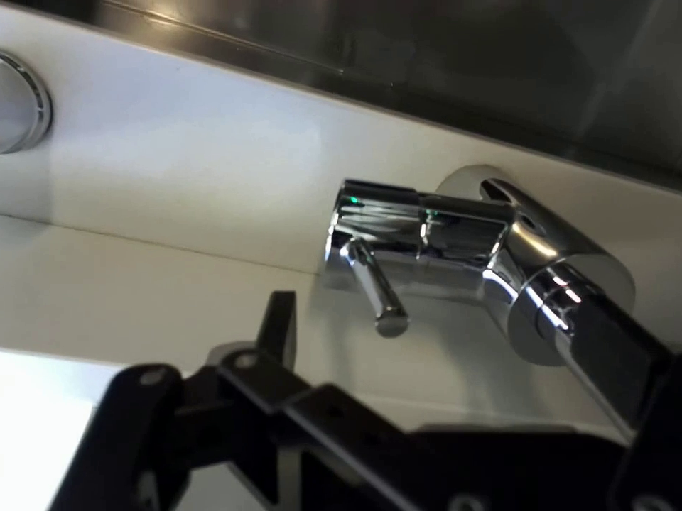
For the log: distance between pixel column 615, row 488 and pixel column 599, row 206 (cm)?
27.3 cm
How much more depth does pixel column 386, row 140 have than pixel column 615, row 488 (cm)?
20.0 cm
Pixel column 136, row 293 and pixel column 584, row 175: distance (cm)?
25.0 cm
From the viewpoint of this shot, is pixel column 136, row 293 under 10 cm away?
nope
How much deeper does pixel column 627, row 139 sit in the image than pixel column 584, row 175 (cm)?
17.6 cm
Pixel column 72, row 387 or pixel column 599, row 206: which one is farther away from the camera?
pixel column 599, row 206
